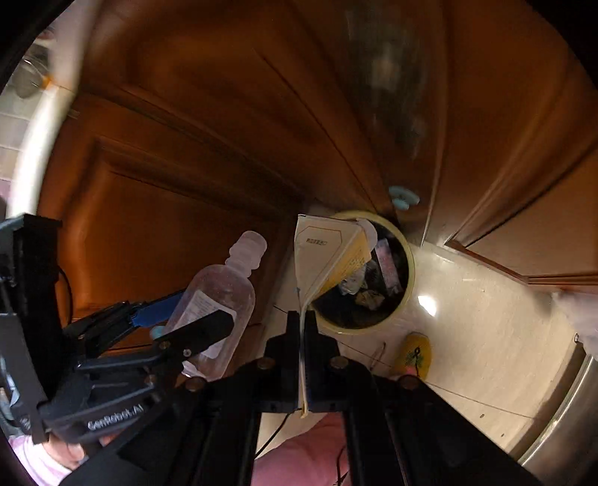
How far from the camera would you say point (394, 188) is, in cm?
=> Roughly 23.4 centimetres.
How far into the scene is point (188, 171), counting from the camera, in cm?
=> Roughly 32.8 centimetres.
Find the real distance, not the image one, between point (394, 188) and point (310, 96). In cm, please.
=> Roughly 15.1 centimetres.
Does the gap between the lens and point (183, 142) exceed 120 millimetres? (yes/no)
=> Yes.
